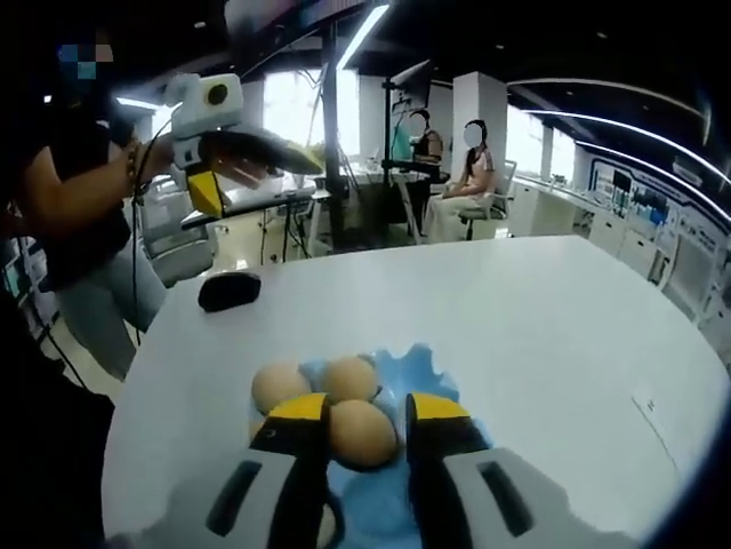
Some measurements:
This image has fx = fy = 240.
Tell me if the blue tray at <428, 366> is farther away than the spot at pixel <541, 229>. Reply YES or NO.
NO
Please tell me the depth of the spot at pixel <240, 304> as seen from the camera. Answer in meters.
Estimated at 0.299 meters.
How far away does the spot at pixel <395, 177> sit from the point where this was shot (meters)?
Estimated at 1.776 meters.
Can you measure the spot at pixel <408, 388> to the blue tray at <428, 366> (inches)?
Close to 1.0 inches.
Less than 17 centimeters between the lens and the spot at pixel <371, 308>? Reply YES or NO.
NO
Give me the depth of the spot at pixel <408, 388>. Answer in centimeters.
About 17.3 centimeters from the camera.
